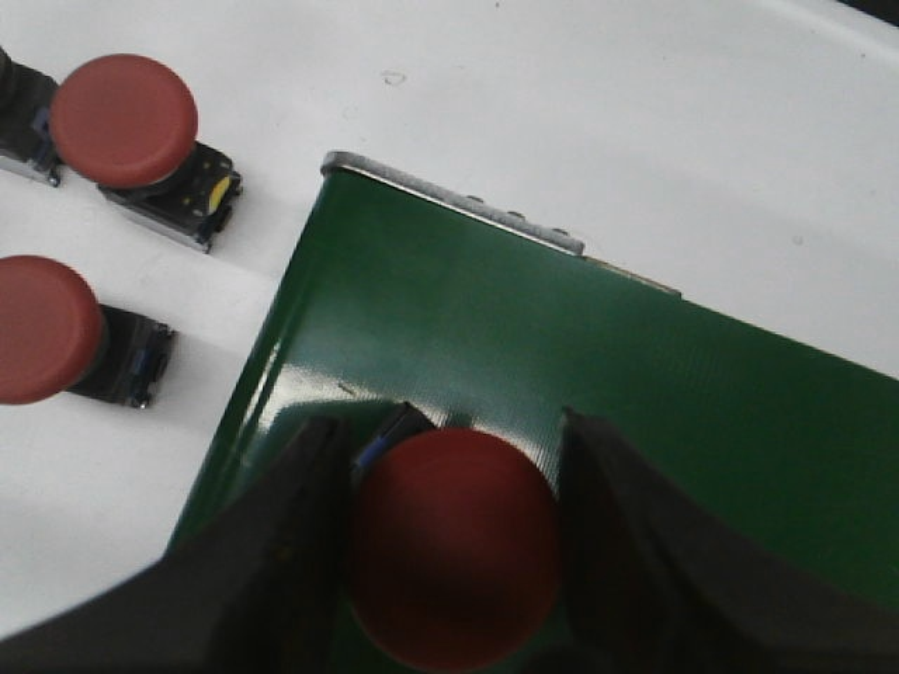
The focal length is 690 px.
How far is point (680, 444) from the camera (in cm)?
19.7
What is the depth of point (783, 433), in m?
0.201
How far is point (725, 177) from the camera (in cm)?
29.3
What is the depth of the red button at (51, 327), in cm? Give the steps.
Physical size ≈ 3.4 cm
Endpoints: (51, 260), (51, 395)
Size in the image = 395 - 260 = 135 px
Distance = focal length · physical size / size in the image = 690 · 3.4 / 135 = 17.4 cm
